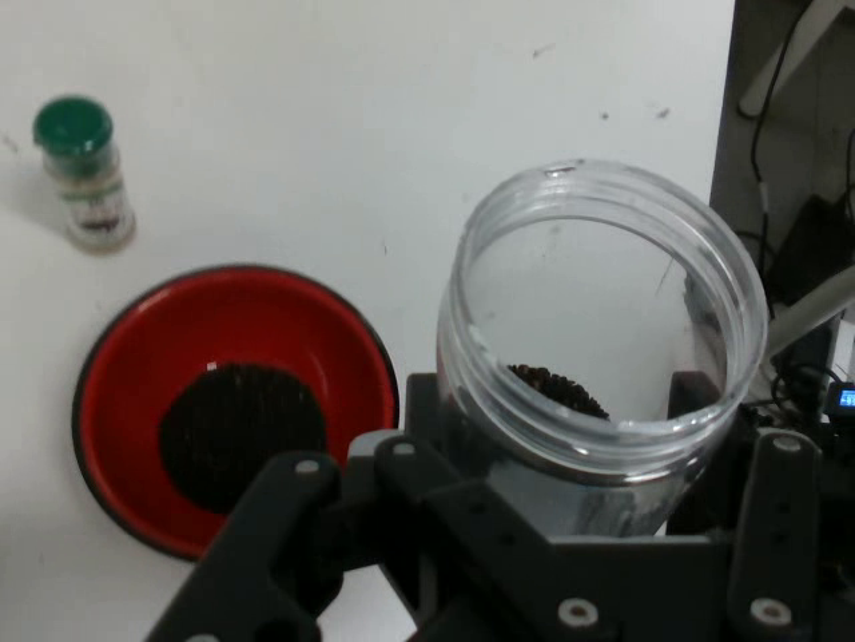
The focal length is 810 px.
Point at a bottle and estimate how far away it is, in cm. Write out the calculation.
Pixel: (84, 173)
Edge pixels: (52, 178), (119, 163)
Size in the image = √((119 − 52)² + (178 − 163)²) = 69 px
True size ≈ 3.3 cm
Depth = focal length × true size ÷ size in the image = 810 × 3.3 ÷ 69 = 38.7 cm
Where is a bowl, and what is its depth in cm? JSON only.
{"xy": [234, 403], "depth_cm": 44.6}
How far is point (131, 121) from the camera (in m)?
0.52
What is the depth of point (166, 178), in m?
0.51
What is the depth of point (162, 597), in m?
0.41
